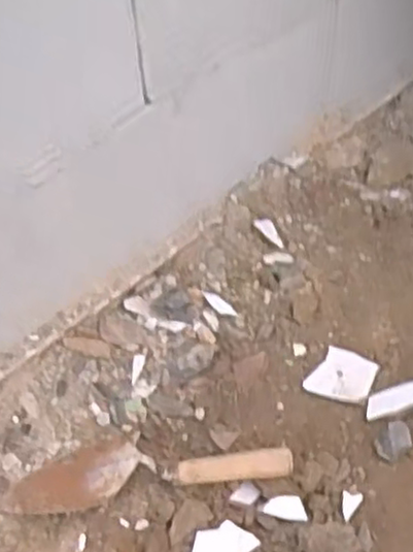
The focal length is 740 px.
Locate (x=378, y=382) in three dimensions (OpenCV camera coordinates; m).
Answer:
(0.201, 0.124, 0.843)

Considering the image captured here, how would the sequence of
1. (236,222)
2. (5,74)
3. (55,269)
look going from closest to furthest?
(5,74) < (55,269) < (236,222)

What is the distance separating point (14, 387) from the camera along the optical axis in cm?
84.7

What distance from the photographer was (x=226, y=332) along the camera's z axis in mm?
893

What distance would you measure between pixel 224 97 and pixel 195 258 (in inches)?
7.94

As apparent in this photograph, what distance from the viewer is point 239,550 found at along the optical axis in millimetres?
714

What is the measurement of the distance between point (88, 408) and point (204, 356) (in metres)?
0.14

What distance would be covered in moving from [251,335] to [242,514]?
0.23 m

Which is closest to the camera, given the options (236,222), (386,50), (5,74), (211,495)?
(5,74)

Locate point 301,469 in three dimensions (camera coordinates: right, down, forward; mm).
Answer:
(102, 208, 774)

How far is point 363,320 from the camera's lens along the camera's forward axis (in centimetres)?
90.1

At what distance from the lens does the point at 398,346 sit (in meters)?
0.88

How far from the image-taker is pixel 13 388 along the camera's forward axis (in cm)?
84.6

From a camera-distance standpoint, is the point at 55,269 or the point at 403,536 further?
the point at 55,269

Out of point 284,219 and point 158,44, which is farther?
point 284,219

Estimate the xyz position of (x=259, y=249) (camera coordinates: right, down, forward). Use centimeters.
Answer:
(6.9, -3.5, 97.5)

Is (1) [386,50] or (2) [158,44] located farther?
(1) [386,50]

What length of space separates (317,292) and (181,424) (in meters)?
0.25

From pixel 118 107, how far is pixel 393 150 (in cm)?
47.0

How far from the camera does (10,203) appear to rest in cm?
74.5

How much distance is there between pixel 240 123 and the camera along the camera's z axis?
0.96m

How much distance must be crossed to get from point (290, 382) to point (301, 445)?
81 millimetres

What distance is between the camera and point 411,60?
116.3cm
